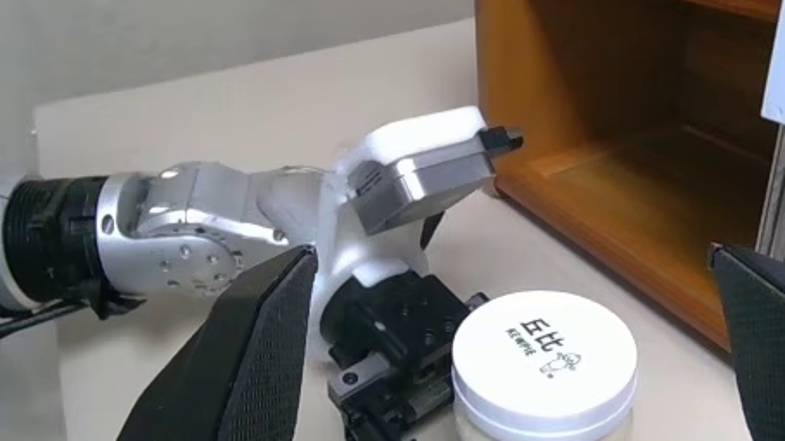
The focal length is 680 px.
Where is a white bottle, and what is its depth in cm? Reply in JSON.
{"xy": [543, 358], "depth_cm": 19.9}
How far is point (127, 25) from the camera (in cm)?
85.0
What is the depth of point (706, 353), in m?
0.327
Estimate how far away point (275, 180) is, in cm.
30.3
